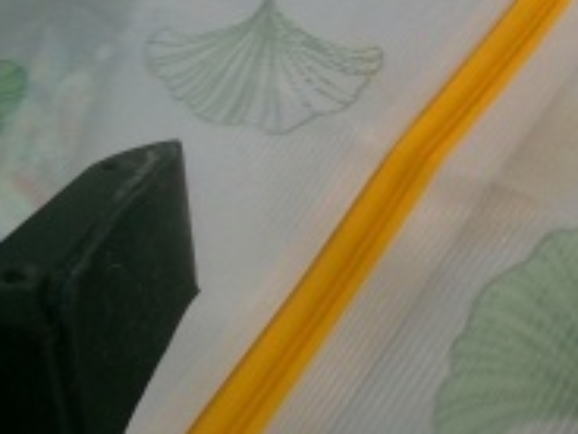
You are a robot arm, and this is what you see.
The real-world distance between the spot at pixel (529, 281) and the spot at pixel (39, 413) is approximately 3.3 inches.
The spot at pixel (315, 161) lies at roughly 5.8 inches from the camera.
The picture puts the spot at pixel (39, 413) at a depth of 2.9 inches.
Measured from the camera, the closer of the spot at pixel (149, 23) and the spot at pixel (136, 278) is the spot at pixel (136, 278).
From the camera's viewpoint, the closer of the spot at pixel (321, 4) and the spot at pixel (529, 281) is the spot at pixel (529, 281).
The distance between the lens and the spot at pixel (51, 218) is 3.2 inches.
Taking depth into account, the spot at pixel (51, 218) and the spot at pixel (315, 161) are 2.9 inches apart.
